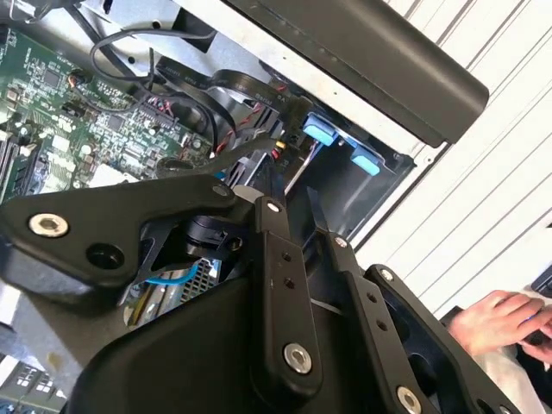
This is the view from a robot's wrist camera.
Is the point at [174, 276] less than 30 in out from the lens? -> Yes
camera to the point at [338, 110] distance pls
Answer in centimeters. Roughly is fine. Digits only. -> 16
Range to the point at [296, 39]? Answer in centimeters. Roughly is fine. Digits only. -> 15
